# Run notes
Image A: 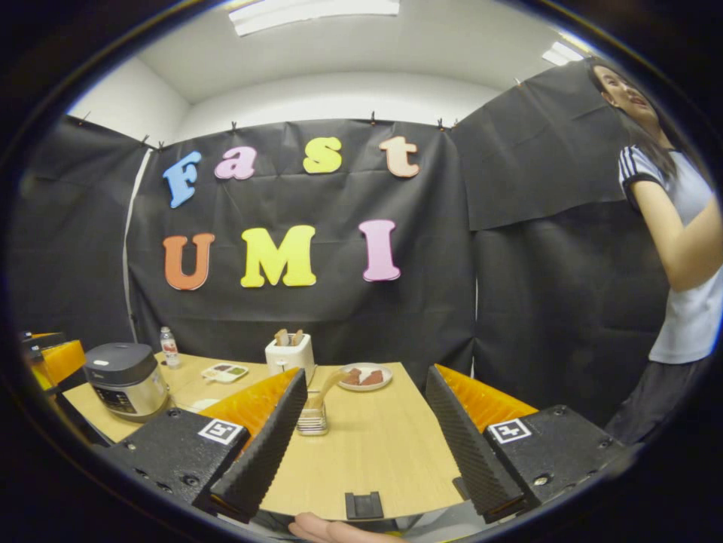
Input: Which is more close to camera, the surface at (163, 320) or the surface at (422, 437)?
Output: surface at (422, 437)
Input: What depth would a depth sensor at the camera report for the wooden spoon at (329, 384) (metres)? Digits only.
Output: 0.447
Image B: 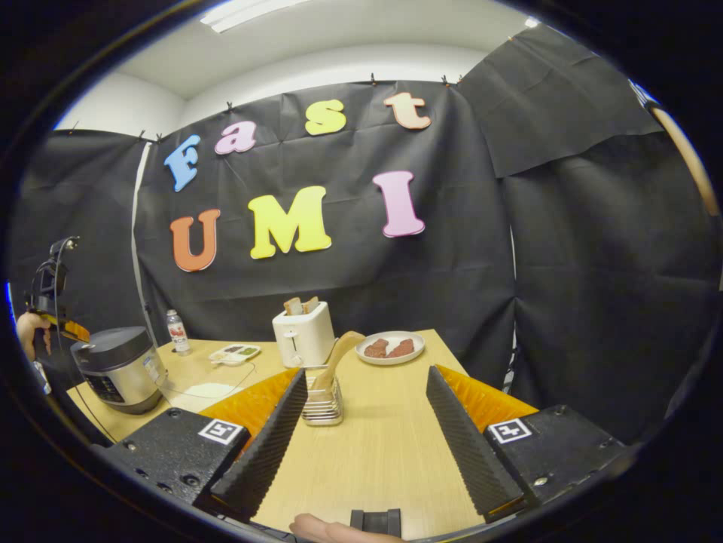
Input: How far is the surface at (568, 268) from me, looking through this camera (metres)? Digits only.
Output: 0.598
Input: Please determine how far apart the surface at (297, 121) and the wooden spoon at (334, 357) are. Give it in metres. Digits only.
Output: 1.240
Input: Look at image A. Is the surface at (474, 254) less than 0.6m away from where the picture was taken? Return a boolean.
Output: false
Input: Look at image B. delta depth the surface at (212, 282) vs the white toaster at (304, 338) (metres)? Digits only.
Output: 0.357
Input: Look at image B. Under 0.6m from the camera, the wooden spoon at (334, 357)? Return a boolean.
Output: true
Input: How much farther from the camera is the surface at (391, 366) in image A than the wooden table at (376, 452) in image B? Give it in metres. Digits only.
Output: 0.628
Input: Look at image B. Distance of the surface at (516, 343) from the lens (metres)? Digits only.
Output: 0.890
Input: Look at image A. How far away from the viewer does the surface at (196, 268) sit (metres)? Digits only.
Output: 0.999
